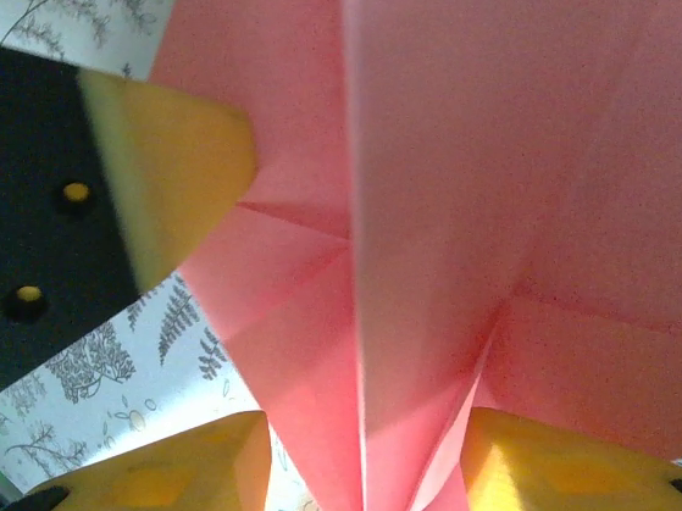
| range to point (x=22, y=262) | 6.9 centimetres |
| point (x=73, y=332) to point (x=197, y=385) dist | 9.9 centimetres |
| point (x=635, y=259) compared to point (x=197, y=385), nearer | point (x=635, y=259) |
